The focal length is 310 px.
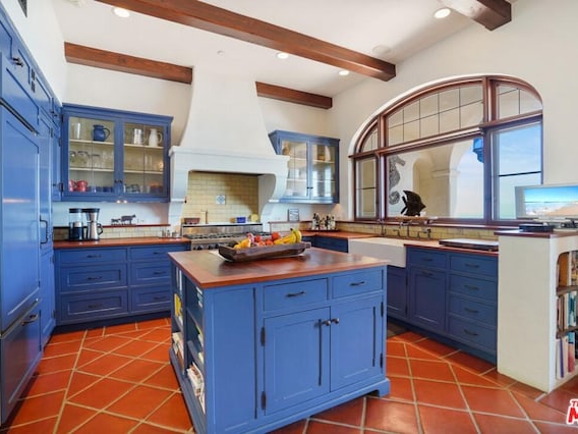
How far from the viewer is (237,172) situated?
14.3 ft

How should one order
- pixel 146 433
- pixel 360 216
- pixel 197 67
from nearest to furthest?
pixel 146 433, pixel 197 67, pixel 360 216

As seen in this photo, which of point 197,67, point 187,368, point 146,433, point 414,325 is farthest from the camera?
point 197,67

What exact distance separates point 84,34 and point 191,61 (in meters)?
1.15

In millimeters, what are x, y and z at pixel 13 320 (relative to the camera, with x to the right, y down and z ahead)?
(-1620, 608, 1852)

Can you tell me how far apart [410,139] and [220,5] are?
281 cm

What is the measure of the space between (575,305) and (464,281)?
753mm

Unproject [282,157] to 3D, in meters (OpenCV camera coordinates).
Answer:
(-0.09, -0.85, 4.47)

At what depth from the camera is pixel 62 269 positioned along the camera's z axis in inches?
126

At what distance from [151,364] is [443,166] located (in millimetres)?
4182

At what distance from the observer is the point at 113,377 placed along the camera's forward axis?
237 centimetres

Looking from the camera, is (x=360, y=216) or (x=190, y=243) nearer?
(x=190, y=243)

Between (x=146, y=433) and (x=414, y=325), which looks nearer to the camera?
(x=146, y=433)

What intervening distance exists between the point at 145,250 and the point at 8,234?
5.76ft

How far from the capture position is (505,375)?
2354 millimetres

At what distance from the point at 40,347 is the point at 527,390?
11.8ft

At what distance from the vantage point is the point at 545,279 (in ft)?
6.98

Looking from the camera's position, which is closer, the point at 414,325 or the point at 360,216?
the point at 414,325

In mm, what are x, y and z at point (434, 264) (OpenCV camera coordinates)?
(1382, 451, 2984)

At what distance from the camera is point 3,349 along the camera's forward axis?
66.6 inches

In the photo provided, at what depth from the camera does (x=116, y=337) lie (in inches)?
123

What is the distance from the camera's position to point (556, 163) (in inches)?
102

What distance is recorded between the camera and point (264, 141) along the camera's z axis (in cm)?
448
